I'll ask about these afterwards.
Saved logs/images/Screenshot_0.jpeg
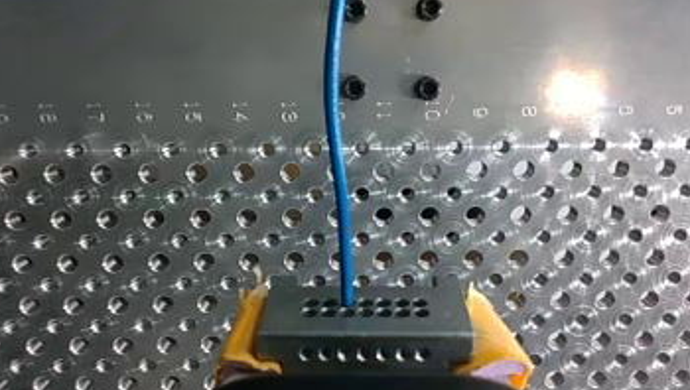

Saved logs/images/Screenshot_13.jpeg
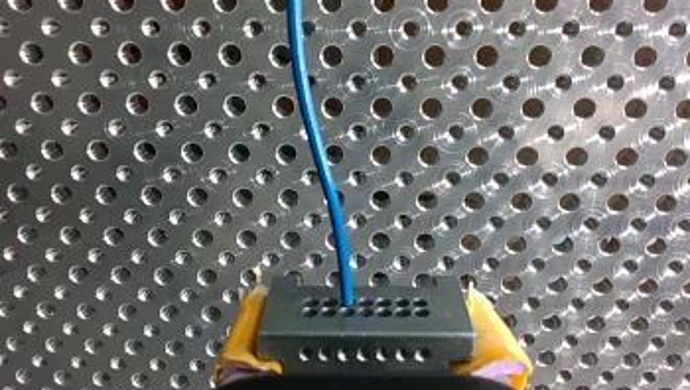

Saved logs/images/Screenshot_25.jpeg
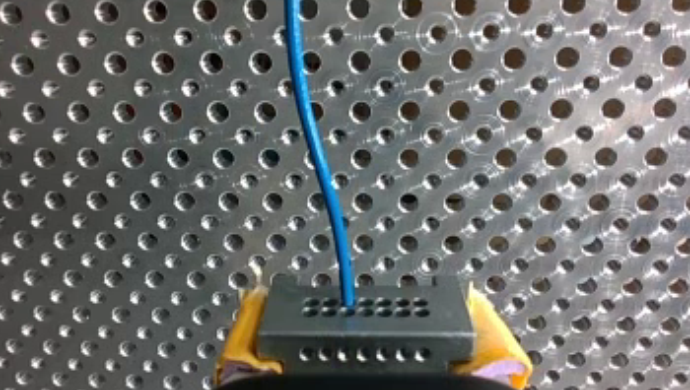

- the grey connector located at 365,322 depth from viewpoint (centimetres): 11
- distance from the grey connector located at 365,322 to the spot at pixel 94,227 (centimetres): 21
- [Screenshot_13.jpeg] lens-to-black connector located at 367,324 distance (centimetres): 11
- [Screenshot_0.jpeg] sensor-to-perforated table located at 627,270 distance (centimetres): 26
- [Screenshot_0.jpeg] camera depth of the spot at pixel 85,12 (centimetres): 24
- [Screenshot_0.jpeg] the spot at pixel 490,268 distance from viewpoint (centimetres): 26
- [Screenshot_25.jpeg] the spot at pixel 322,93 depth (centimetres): 25
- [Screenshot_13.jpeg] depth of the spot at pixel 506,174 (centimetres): 25
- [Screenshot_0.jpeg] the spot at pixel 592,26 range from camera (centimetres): 24
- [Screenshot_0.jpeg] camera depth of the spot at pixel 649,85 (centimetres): 25
